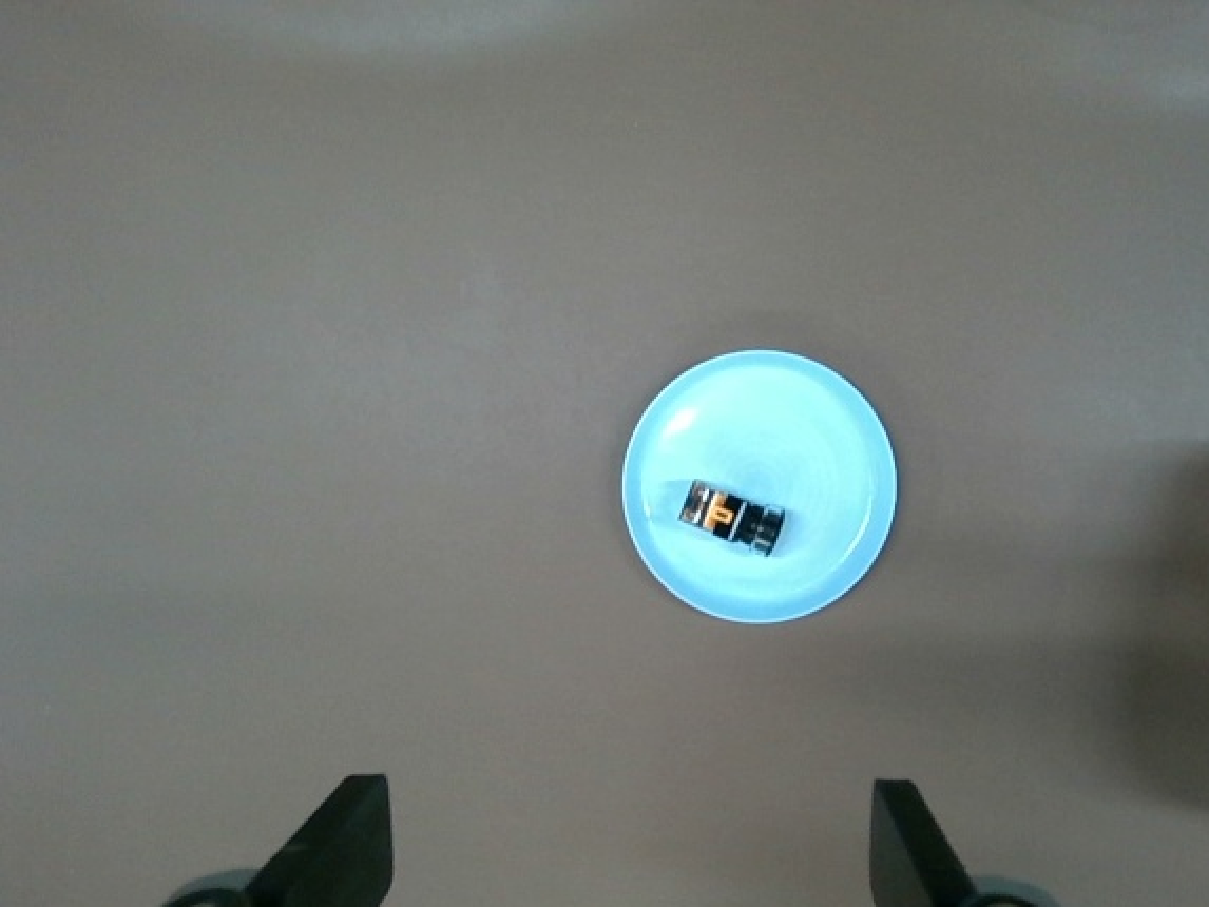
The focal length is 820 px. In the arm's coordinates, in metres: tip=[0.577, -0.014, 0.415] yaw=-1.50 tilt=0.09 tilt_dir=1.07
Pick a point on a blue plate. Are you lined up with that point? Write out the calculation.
Blue plate: at (766, 427)
Going straight down, the gripper lands at: (713, 579)
Error right in the image ≈ 0.040 m
Error up in the image ≈ 0.105 m
Image right, in the arm's axes = (cos(yaw), sin(yaw)) = (cos(-1.50), sin(-1.50)) = (0.071, -0.997)
Image up, in the arm's axes = (-sin(yaw), cos(yaw)) = (0.997, 0.071)
Move = error right * image right + error up * image up = 0.040 * (0.071, -0.997) + 0.105 * (0.997, 0.071) = (0.108, -0.032) m
New position = tip + move = (0.577, -0.014) + (0.108, -0.032) = (0.685, -0.046) m
Length of the move = sqrt(0.108^2 + (-0.032)^2) = 0.113 m
Lined up (within 0.02 m)? 0.113 >= 0.02, so no
